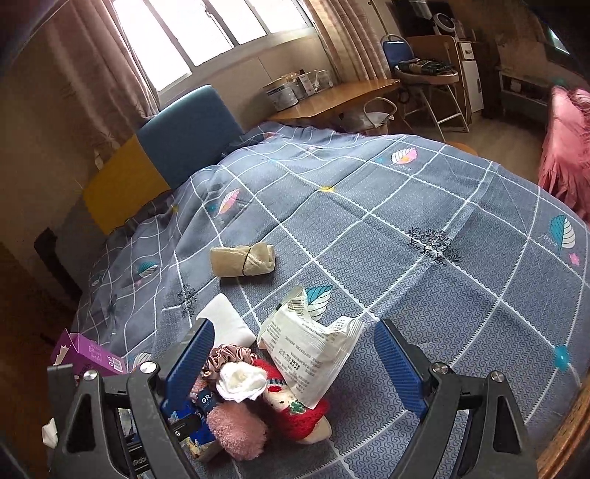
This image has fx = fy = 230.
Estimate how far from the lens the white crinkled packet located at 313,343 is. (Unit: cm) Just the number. 17.6
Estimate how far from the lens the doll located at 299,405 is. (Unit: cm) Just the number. 15.4
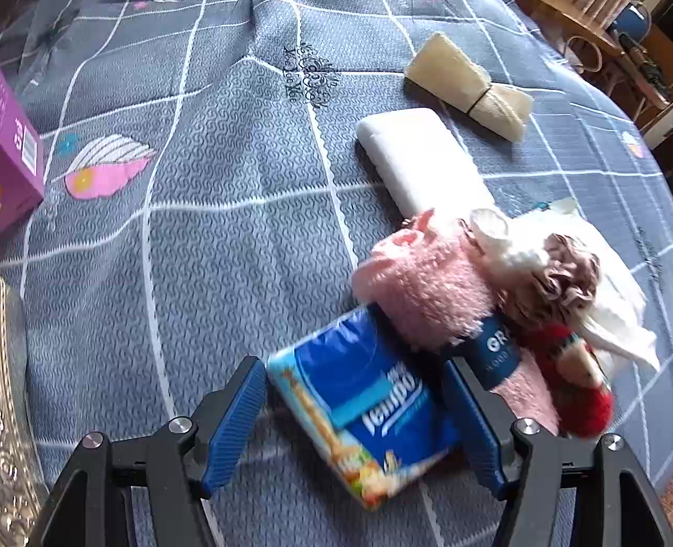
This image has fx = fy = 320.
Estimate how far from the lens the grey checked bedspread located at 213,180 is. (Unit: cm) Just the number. 16.4
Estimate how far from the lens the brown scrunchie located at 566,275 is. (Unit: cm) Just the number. 10.7
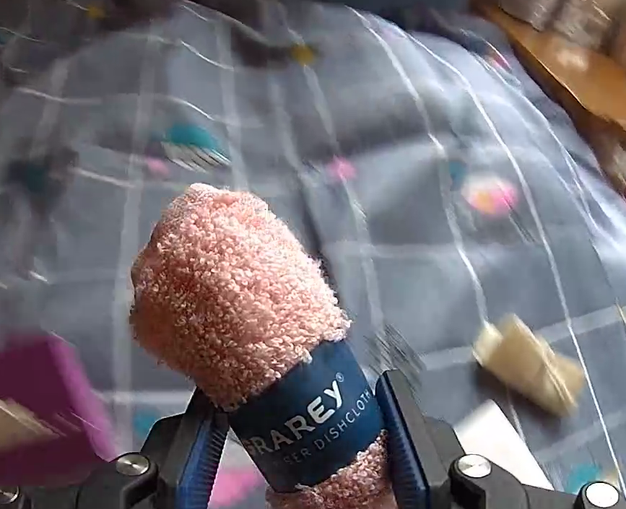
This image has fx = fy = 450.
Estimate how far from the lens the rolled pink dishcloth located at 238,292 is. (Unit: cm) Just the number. 9.4
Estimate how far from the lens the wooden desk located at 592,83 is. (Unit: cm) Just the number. 81.9
